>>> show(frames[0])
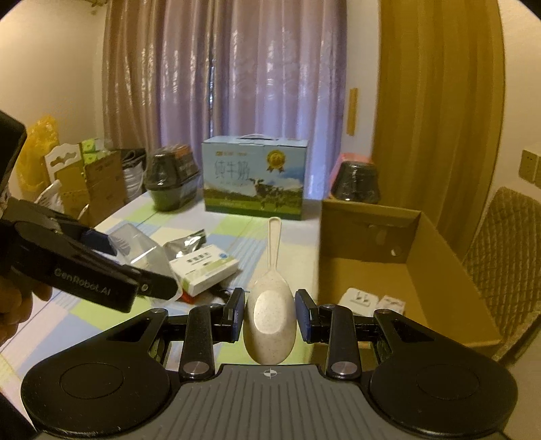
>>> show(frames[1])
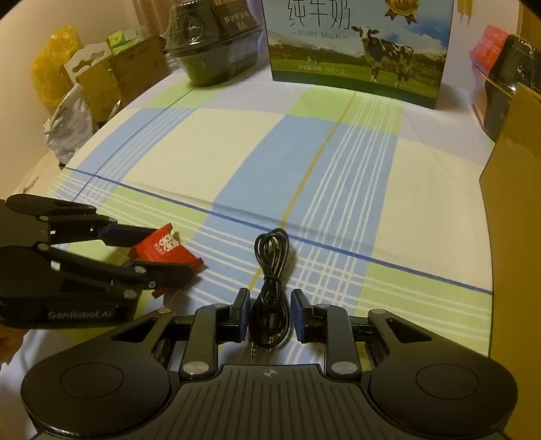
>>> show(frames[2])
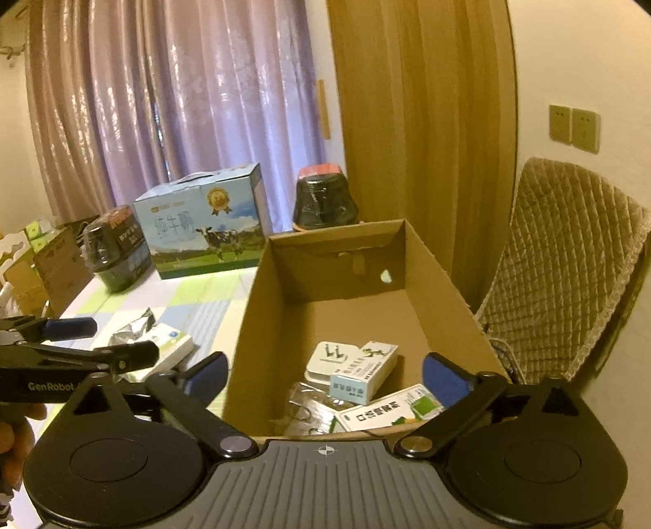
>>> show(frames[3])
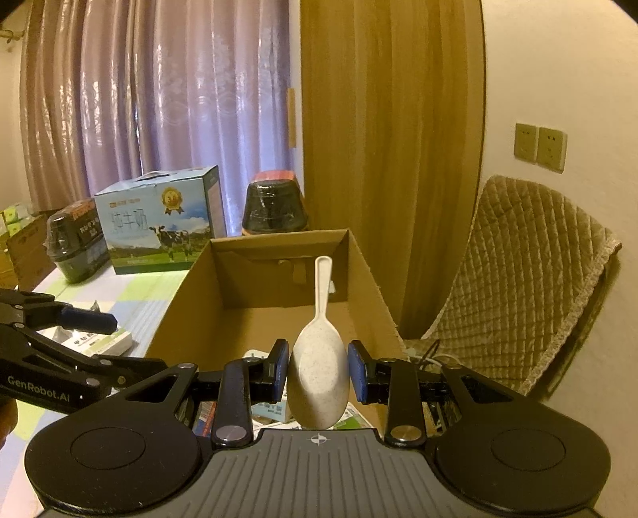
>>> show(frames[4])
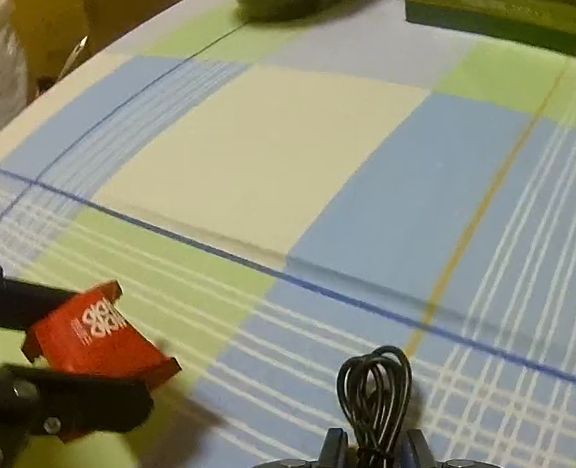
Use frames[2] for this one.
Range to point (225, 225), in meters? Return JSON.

{"result_m": 0.612}

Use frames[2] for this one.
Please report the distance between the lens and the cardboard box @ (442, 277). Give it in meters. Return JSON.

{"result_m": 0.323}

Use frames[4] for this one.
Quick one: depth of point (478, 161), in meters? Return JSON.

{"result_m": 0.259}

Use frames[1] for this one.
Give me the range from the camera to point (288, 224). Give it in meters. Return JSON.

{"result_m": 0.209}

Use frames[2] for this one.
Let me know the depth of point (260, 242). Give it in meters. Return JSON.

{"result_m": 0.637}

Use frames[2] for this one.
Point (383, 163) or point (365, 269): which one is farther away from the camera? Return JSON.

{"result": "point (383, 163)"}

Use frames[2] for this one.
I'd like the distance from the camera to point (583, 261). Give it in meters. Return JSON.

{"result_m": 0.471}

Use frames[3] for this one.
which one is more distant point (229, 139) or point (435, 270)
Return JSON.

{"result": "point (229, 139)"}

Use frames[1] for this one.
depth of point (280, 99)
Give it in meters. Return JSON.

{"result_m": 0.338}

